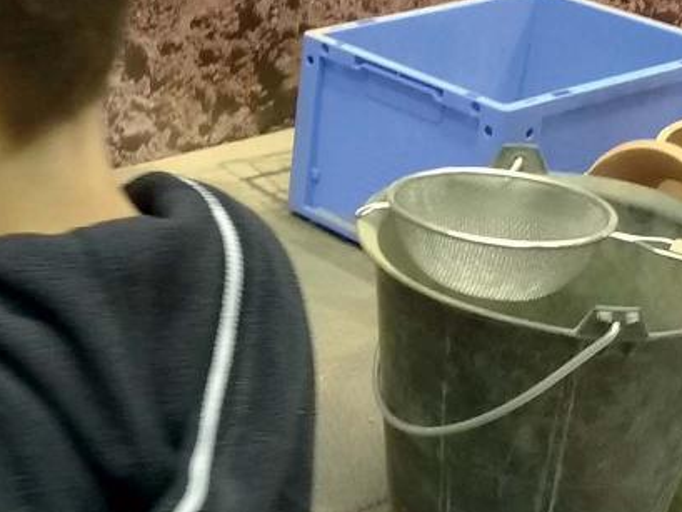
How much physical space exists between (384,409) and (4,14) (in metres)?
0.80

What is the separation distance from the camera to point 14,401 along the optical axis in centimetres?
61

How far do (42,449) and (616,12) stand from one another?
65.9 inches

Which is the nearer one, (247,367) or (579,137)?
(247,367)

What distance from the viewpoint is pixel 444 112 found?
72.2 inches

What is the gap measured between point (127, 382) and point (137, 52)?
5.09 ft

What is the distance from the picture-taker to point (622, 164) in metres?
1.63

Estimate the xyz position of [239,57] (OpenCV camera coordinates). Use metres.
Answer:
(-0.14, -0.28, 2.25)

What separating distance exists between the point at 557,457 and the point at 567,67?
1057 mm

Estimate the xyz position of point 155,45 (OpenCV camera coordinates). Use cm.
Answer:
(-25, -28, 216)

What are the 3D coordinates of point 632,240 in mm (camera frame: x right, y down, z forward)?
(231, -12, 1341)

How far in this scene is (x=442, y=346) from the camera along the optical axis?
129cm

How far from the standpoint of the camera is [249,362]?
68 centimetres

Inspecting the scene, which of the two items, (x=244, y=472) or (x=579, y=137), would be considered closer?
(x=244, y=472)

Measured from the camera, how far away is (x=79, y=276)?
633mm

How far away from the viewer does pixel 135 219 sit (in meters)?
0.68

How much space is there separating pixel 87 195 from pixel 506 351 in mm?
606

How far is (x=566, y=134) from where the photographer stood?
6.07ft

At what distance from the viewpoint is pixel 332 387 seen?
1.70m

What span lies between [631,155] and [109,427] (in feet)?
3.49
